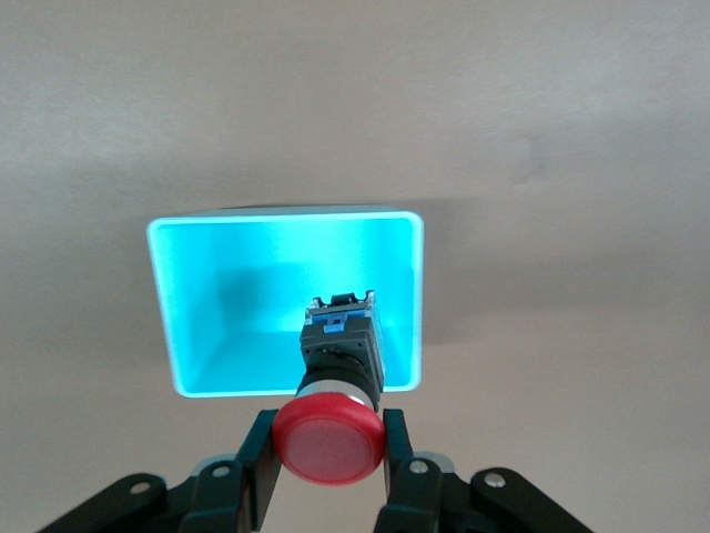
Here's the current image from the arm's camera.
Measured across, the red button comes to 4cm.
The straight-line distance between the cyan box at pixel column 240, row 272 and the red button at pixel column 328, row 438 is 19cm.
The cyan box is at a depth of 30cm.
